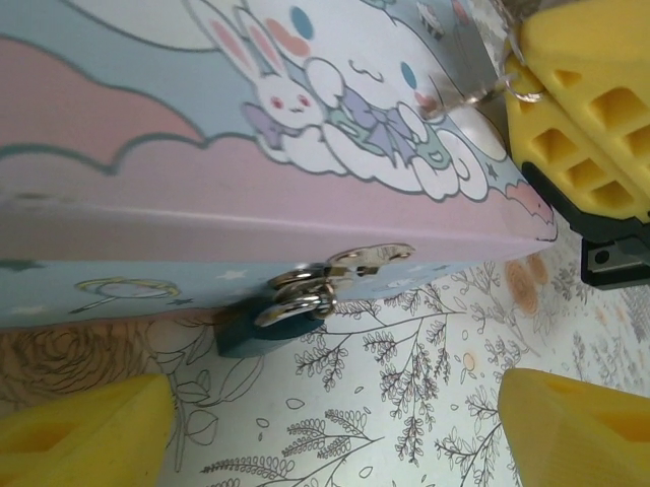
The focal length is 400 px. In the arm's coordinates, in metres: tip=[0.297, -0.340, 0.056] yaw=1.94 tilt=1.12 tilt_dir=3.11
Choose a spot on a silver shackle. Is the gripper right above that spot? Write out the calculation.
Silver shackle: pixel (300, 296)
Spot straight below the gripper: (254, 407)
Gap right in the image ≈ -0.011 m, ignoring height (the point only appears right of the landing spot because of the viewpoint)
Gap up in the image ≈ 0.020 m
Image right, in the arm's axes = (cos(yaw), sin(yaw)) = (cos(1.94), sin(1.94)) = (-0.361, 0.933)
Image up, in the arm's axes = (-sin(yaw), cos(yaw)) = (-0.933, -0.361)
Move = gap right × image right + gap up × image up = -0.011 × (-0.361, 0.933) + 0.020 × (-0.933, -0.361) = (-0.015, -0.017) m
Target = tip + move = (0.297, -0.340) + (-0.015, -0.017) = (0.282, -0.357) m
Distance to move = √((-0.015)² + (-0.017)²) = 0.023 m
Lined up (within 0.02 m)? 0.023 ≥ 0.02, so no
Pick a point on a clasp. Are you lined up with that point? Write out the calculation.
Clasp: pixel (371, 256)
Spot straight below the gripper: (254, 407)
Gap right in the image ≈ -0.005 m, ignoring height (the point only appears right of the landing spot because of the viewpoint)
Gap up in the image ≈ 0.025 m
Image right, in the arm's axes = (cos(yaw), sin(yaw)) = (cos(1.94), sin(1.94)) = (-0.361, 0.933)
Image up, in the arm's axes = (-sin(yaw), cos(yaw)) = (-0.933, -0.361)
Move = gap right × image right + gap up × image up = -0.005 × (-0.361, 0.933) + 0.025 × (-0.933, -0.361) = (-0.022, -0.014) m
Target = tip + move = (0.297, -0.340) + (-0.022, -0.014) = (0.275, -0.354) m
Distance to move = √((-0.022)² + (-0.014)²) = 0.026 m
Lined up (within 0.02 m)? 0.026 ≥ 0.02, so no
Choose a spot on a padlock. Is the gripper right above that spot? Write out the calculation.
Padlock: pixel (256, 326)
Spot straight below the gripper: (254, 407)
Gap right in the image ≈ -0.014 m
Gap up in the image ≈ 0.016 m
Image right, in the arm's axes = (cos(yaw), sin(yaw)) = (cos(1.94), sin(1.94)) = (-0.361, 0.933)
Image up, in the arm's axes = (-sin(yaw), cos(yaw)) = (-0.933, -0.361)
Move = gap right × image right + gap up × image up = -0.014 × (-0.361, 0.933) + 0.016 × (-0.933, -0.361) = (-0.010, -0.019) m
Target = tip + move = (0.297, -0.340) + (-0.010, -0.019) = (0.287, -0.359) m
Distance to move = √((-0.010)² + (-0.019)²) = 0.021 m
Lined up (within 0.02 m)? 0.021 ≥ 0.02, so no
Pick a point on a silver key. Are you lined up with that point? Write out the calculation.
Silver key: pixel (475, 98)
Spot straight below the gripper: (254, 407)
Gap right in the image ≈ 0.020 m
Gap up in the image ≈ 0.076 m
Image right, in the arm's axes = (cos(yaw), sin(yaw)) = (cos(1.94), sin(1.94)) = (-0.361, 0.933)
Image up, in the arm's axes = (-sin(yaw), cos(yaw)) = (-0.933, -0.361)
Move = gap right × image right + gap up × image up = 0.020 × (-0.361, 0.933) + 0.076 × (-0.933, -0.361) = (-0.078, -0.009) m
Target = tip + move = (0.297, -0.340) + (-0.078, -0.009) = (0.219, -0.349) m
Distance to move = √((-0.078)² + (-0.009)²) = 0.079 m
Lined up (within 0.02 m)? 0.079 ≥ 0.02, so no
